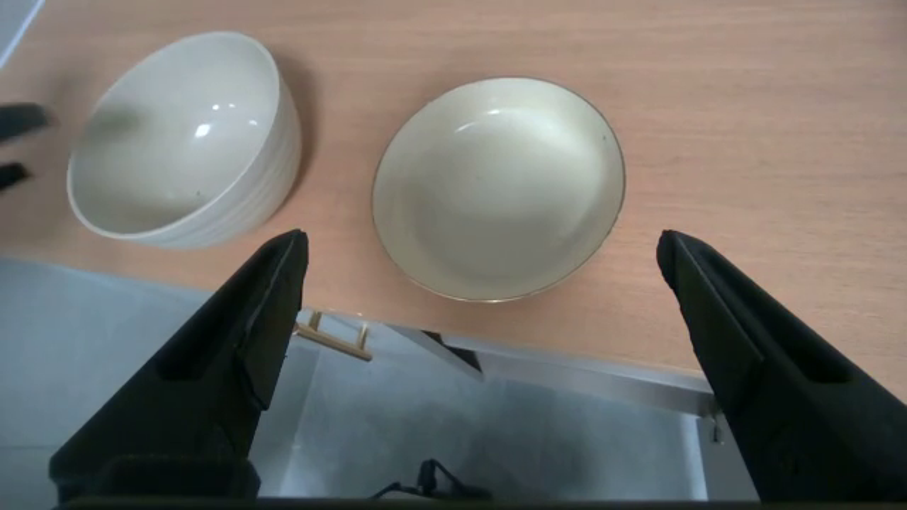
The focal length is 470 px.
[request] Please say whether the shallow bowl at (495, 184) is narrow enough for gripper fingers that open to 0.07 meters. True or false?
[reply] false
[request] For the deep bowl at (179, 135) to end up horizontally centred in the image, which way sideways does it need to move?
[reply] right
[request] In this photo, with respect to the shallow bowl at (495, 184), does the deep bowl at (179, 135) appear left or right?
[reply] left
